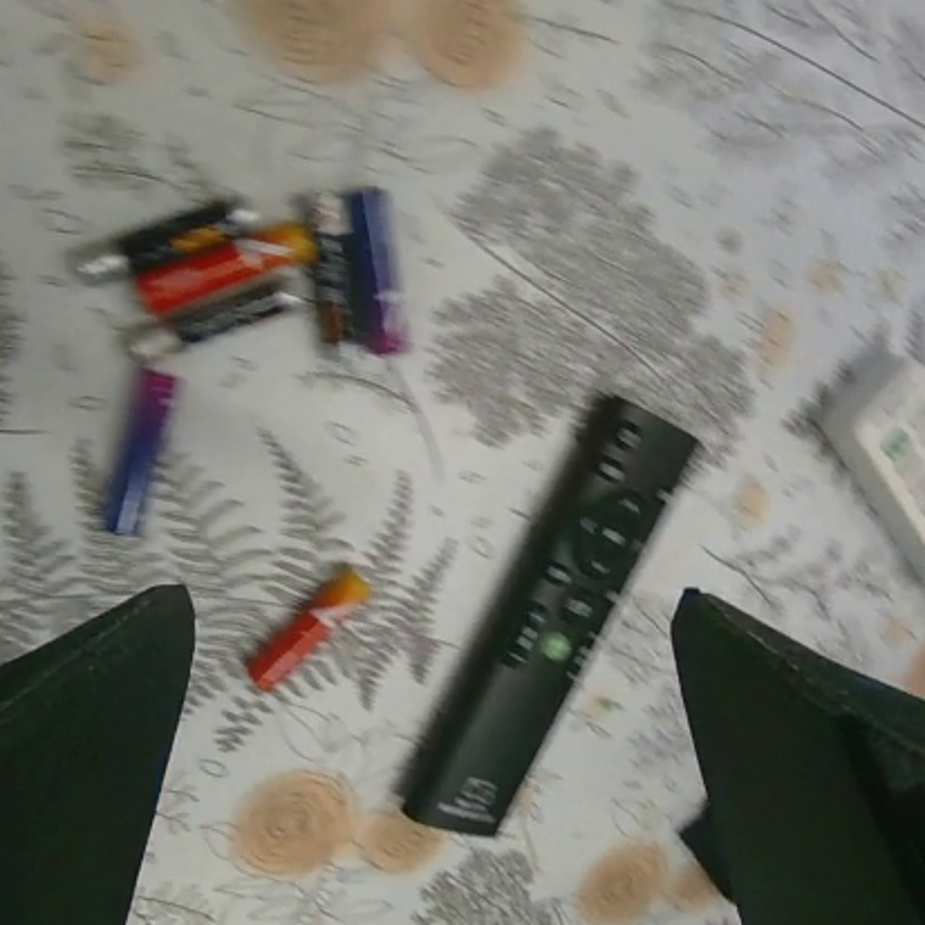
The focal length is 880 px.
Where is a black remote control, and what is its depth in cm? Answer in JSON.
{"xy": [581, 554], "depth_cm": 27.4}
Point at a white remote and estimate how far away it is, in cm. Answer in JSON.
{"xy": [890, 428], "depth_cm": 30.1}
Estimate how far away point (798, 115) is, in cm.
27.1
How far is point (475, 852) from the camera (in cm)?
31.5
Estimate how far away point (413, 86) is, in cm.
22.6
